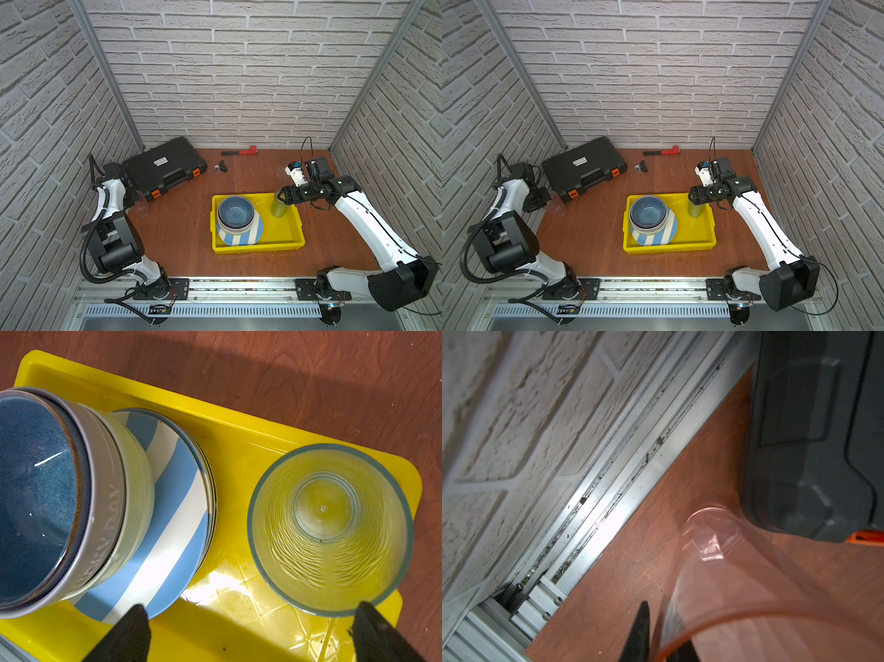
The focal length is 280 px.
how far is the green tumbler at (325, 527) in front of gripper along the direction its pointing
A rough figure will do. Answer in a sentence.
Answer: Looking down the gripper's axis, the fingertips are behind the green tumbler at (325, 527) by 154 mm.
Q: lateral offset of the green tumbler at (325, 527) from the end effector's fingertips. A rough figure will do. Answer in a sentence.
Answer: The off-center distance of the green tumbler at (325, 527) from the gripper centerline is 76 mm to the right.
